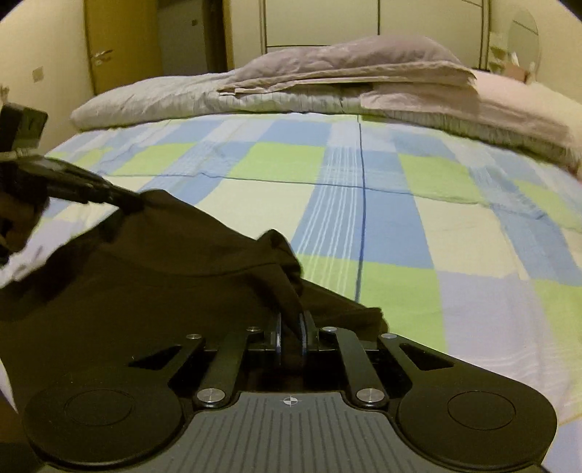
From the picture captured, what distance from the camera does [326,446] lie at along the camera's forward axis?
4.4cm

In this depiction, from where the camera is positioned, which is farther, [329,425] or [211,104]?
[211,104]

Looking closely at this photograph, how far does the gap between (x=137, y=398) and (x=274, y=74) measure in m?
0.847

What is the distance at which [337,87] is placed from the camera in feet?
2.188

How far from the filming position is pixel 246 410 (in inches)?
2.16

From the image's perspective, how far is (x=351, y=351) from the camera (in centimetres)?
8.0

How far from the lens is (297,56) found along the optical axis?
65.4 cm

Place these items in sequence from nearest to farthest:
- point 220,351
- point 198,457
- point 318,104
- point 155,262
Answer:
1. point 198,457
2. point 220,351
3. point 155,262
4. point 318,104

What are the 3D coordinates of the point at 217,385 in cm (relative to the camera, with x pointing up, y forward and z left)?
(-3.3, 6.3, 1.7)

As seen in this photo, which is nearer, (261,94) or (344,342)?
(344,342)

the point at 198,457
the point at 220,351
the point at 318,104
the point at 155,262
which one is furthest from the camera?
the point at 318,104

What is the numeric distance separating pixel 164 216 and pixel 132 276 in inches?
2.84

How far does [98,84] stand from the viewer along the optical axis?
1302mm

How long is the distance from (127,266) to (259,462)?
0.207 m

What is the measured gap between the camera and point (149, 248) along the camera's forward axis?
21.9 cm

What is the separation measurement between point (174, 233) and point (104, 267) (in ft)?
0.234

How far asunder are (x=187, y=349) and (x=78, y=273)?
190 millimetres

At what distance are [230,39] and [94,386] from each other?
7.272ft

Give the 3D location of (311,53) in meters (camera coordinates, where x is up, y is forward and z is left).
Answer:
(0.603, 0.641, -0.083)

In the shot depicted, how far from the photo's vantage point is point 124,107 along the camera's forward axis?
29.45 inches

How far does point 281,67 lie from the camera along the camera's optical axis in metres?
0.668

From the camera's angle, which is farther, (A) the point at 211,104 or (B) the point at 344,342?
(A) the point at 211,104

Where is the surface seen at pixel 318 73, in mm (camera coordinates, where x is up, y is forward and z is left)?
(518, 643, -99)
